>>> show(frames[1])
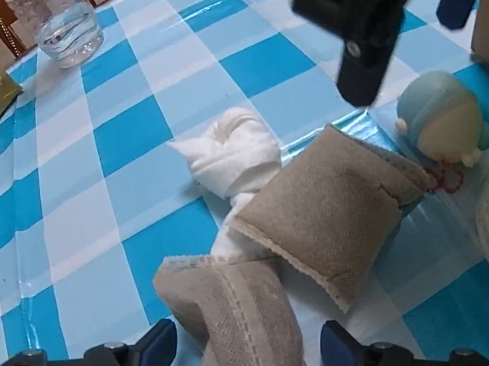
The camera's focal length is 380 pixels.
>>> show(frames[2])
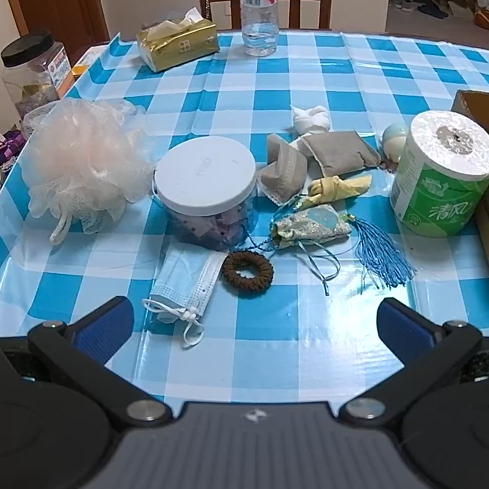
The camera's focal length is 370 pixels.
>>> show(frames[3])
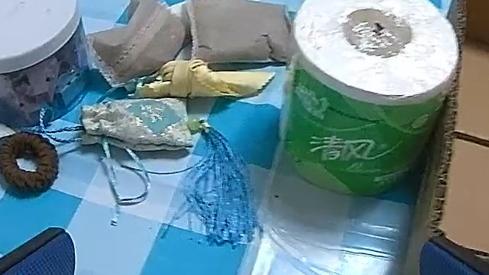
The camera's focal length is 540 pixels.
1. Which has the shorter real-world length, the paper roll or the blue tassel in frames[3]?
the blue tassel
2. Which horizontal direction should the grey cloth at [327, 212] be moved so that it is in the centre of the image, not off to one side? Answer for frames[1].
left
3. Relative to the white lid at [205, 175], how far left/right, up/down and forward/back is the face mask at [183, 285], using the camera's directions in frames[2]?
left: 1.4 cm / down: 9.4 cm / back: 3.5 cm
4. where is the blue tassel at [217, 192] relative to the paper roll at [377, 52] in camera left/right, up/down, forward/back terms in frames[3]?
left: 8.8 cm / down: 8.1 cm / forward: 5.1 cm
